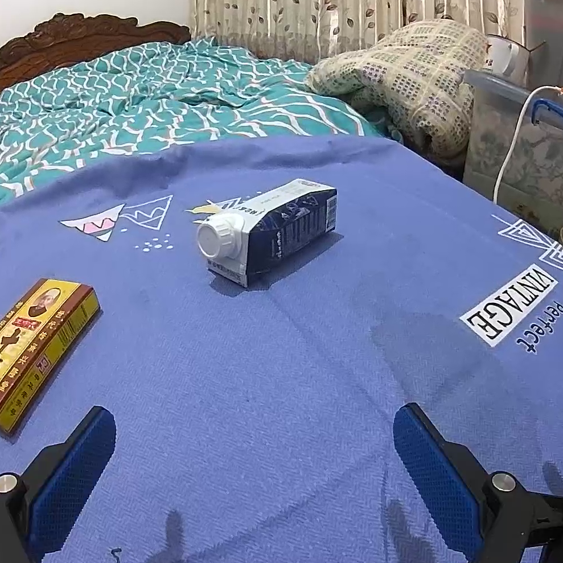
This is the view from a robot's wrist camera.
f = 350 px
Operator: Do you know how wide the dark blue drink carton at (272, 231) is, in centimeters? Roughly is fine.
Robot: 5 centimeters
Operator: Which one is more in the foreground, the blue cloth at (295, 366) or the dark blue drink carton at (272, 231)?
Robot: the blue cloth
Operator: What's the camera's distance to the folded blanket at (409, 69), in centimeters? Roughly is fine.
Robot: 55 centimeters
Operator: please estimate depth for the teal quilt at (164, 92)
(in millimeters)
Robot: 1076 millimeters
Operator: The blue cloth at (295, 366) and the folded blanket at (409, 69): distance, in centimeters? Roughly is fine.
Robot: 71 centimeters
